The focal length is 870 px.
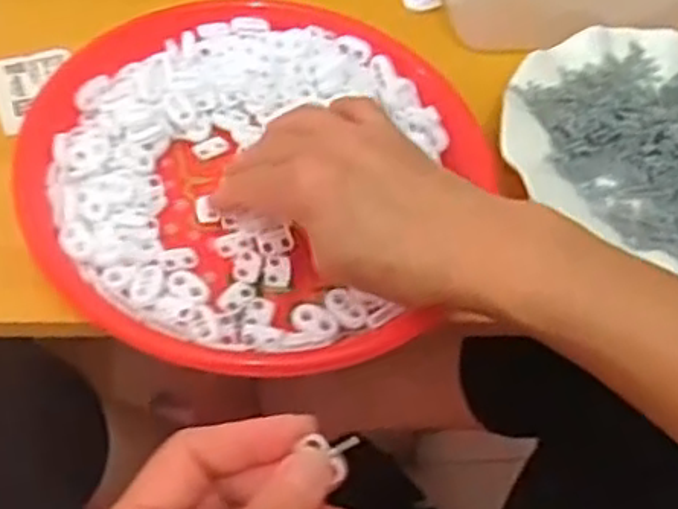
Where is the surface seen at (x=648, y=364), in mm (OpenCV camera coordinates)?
(111, 40, 328)

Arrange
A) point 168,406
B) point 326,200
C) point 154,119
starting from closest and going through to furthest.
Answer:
1. point 326,200
2. point 154,119
3. point 168,406

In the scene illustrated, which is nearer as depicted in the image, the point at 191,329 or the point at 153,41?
the point at 191,329

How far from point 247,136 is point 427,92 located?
0.105 meters

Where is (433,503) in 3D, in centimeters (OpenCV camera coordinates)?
(9.1, 24.2, 85.8)

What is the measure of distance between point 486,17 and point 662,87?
0.354 feet

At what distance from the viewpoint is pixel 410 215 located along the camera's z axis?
0.357 m

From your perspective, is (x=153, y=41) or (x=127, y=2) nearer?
(x=153, y=41)

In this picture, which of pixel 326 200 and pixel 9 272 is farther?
pixel 9 272

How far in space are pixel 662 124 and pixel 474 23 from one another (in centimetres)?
12.3

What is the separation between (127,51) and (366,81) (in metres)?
0.137

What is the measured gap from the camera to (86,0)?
0.548 meters

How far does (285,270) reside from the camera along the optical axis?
0.435 meters

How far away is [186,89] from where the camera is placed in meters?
0.468

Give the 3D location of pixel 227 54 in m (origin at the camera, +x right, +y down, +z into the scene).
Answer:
(-0.063, -0.114, 0.490)

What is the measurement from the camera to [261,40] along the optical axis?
0.495 meters

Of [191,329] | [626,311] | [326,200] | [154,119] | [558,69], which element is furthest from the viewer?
[558,69]

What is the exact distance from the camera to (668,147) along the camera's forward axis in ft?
1.625

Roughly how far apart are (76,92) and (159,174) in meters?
0.067

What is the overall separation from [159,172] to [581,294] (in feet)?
0.738

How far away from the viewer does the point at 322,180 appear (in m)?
0.369

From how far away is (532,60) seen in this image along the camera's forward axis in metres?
0.507

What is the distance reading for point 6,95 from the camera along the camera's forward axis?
1.560ft
